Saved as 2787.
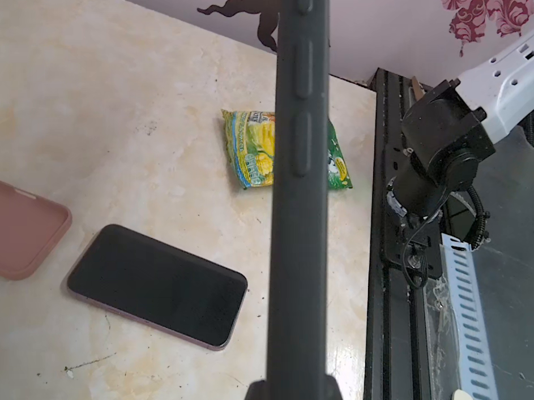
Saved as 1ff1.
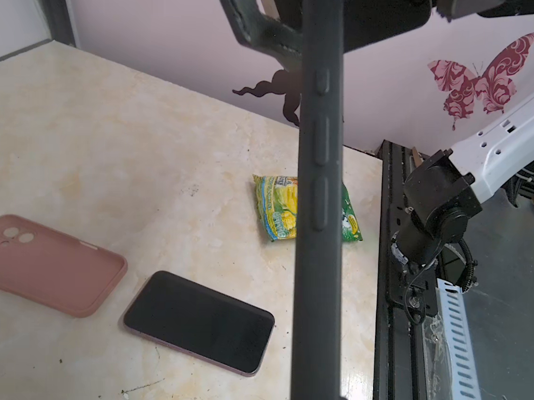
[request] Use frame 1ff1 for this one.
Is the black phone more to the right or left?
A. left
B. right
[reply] A. left
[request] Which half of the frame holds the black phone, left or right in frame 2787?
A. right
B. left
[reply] B. left
